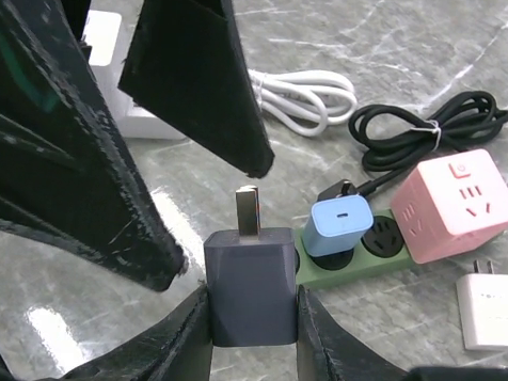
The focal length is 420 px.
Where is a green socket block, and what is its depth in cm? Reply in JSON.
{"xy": [366, 265], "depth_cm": 33.2}
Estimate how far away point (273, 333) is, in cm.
13.2
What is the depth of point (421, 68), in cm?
45.6
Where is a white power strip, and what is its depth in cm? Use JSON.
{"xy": [106, 33], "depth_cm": 31.6}
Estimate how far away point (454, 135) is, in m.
0.398
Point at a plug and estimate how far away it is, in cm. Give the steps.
Position in the image: (248, 259)
Edges: (247, 186), (254, 345)
Apparent size = sqrt((254 - 247)**2 + (345 - 186)**2) = 159 px
Actual size ~ 5.0 cm
Distance from the camera = focal length * actual size / apparent size = 420 * 5.0 / 159 = 13.2 cm
